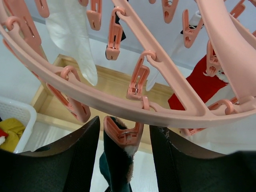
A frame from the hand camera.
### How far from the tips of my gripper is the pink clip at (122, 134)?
1.6 cm

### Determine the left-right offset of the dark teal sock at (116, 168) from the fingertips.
left by 0.8 cm

